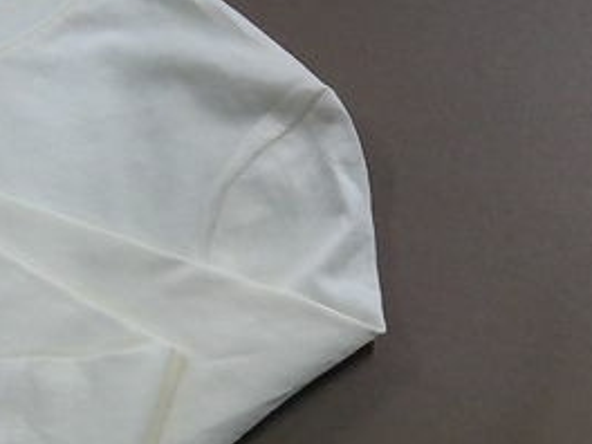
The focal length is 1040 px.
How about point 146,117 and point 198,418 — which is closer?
point 198,418

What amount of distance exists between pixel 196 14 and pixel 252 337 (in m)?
0.14

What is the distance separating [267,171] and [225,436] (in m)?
0.10

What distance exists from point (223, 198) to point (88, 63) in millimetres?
80

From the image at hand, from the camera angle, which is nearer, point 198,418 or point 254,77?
point 198,418

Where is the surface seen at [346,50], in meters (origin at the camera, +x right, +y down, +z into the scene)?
(0.021, -0.069, 0.427)

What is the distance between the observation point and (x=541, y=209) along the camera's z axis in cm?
40.1

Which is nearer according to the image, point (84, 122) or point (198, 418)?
point (198, 418)

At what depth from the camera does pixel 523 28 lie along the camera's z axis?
0.42 metres

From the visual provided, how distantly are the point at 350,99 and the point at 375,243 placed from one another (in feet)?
0.20

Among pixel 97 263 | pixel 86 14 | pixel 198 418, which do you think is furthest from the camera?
pixel 86 14

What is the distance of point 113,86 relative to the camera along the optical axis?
0.43 metres

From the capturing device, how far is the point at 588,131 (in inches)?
16.08

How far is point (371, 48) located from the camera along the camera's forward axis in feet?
1.40

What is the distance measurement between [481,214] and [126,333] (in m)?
0.14

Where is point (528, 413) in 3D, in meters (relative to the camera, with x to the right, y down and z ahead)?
(0.087, 0.072, 0.381)

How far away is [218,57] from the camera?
1.395 feet

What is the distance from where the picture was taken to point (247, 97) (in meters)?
0.42

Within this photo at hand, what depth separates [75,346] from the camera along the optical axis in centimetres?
39.9

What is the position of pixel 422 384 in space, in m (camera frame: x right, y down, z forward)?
(0.048, 0.062, 0.388)

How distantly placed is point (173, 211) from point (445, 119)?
11.4 centimetres

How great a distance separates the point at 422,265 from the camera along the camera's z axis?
1.313ft

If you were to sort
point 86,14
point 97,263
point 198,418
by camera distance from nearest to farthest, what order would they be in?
point 198,418 < point 97,263 < point 86,14
